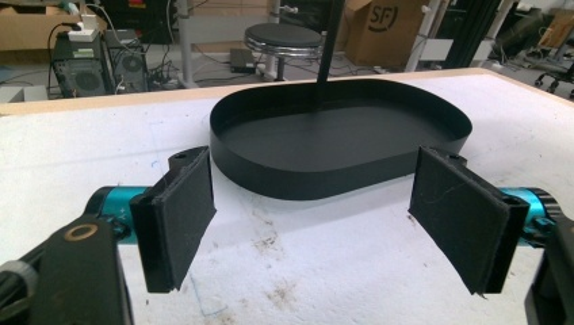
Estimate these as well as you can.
Is point [385, 228] nearer the camera than point [241, 260], or is it the reverse?
[A] point [241, 260]
[B] point [385, 228]
Answer: [A] point [241, 260]
Estimate the distance from the camera to point [524, 48].
[A] 306.4 cm
[B] 449.5 cm
Answer: [A] 306.4 cm
Distance of the tray at [339, 176] from camera < 46 cm?
[A] Yes
[B] No
Answer: [A] Yes
